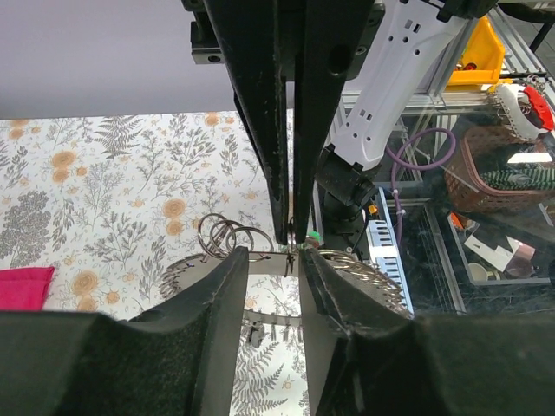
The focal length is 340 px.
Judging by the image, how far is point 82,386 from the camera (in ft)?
0.100

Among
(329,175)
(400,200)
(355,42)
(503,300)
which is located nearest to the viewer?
(355,42)

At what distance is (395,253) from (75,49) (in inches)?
27.88

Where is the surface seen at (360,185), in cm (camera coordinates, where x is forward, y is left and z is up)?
(46.7, -11.2, 3.7)

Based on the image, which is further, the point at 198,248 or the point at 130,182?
the point at 130,182

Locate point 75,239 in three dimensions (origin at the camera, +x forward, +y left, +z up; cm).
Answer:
(56.3, 34.5, -4.6)

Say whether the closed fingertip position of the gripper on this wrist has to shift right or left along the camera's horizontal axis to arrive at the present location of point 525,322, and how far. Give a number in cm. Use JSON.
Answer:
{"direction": "right", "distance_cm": 2.8}

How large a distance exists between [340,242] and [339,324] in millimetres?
494

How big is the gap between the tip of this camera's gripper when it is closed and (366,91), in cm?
33.2

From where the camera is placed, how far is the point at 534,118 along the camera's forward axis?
27.18 inches

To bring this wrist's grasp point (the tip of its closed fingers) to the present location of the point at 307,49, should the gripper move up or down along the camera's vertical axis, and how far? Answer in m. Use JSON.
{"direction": "up", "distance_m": 0.067}

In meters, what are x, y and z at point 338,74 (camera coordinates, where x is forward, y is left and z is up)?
(0.106, -0.019, 0.044)

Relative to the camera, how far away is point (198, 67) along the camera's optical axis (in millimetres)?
693

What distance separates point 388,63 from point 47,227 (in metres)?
0.595

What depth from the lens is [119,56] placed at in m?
0.665

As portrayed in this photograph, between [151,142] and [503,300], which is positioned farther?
[151,142]

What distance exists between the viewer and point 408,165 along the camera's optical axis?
62.8 cm

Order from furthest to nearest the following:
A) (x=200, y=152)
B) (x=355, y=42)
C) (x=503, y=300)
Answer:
(x=200, y=152) → (x=503, y=300) → (x=355, y=42)

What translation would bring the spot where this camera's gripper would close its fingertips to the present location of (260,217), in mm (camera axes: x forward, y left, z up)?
(437, 29, 9)

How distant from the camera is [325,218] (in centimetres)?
57.5

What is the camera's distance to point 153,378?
4.6cm

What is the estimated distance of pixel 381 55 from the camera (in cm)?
38.8

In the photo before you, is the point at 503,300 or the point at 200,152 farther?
the point at 200,152

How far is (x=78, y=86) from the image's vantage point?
717mm

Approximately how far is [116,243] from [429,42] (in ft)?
1.742

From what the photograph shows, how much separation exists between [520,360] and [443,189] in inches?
25.70

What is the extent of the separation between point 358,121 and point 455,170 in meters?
0.319
